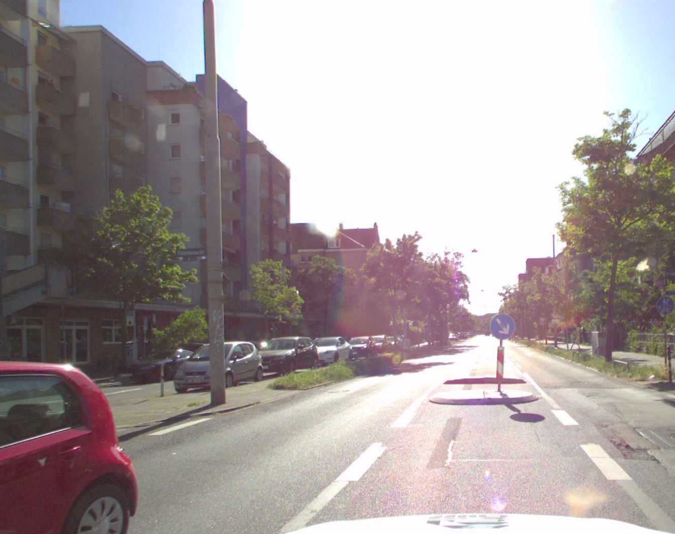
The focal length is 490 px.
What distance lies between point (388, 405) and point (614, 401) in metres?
4.89

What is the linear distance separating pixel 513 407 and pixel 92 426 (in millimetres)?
7606

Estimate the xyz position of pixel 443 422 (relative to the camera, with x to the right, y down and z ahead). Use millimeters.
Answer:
(1791, 2594, 7997)

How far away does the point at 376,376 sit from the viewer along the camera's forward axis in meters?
19.9

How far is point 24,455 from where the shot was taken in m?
3.30

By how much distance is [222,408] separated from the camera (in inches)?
459

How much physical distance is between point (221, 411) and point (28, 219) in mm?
28576

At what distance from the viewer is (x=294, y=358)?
22.1 m

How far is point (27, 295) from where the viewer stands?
73.8 ft

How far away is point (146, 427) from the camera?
4.28 meters

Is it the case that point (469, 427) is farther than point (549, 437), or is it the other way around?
point (469, 427)

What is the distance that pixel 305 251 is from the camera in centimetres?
7145

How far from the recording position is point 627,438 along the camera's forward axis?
5.75 metres

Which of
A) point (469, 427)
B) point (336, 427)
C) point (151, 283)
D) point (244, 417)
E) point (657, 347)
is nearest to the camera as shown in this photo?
point (469, 427)

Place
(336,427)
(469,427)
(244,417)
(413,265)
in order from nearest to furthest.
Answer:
(469,427) → (336,427) → (244,417) → (413,265)

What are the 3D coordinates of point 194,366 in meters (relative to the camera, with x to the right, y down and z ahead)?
(-4.37, 3.24, 17.33)

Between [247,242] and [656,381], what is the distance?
47.1 m

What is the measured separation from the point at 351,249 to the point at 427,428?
206 feet

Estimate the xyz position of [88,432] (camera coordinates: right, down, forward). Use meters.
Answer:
(-1.62, 1.13, 3.76)

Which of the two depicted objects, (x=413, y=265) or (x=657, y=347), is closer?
(x=657, y=347)

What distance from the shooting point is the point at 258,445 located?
7.53 meters

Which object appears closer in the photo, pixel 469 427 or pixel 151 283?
pixel 469 427

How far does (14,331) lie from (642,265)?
43682 millimetres
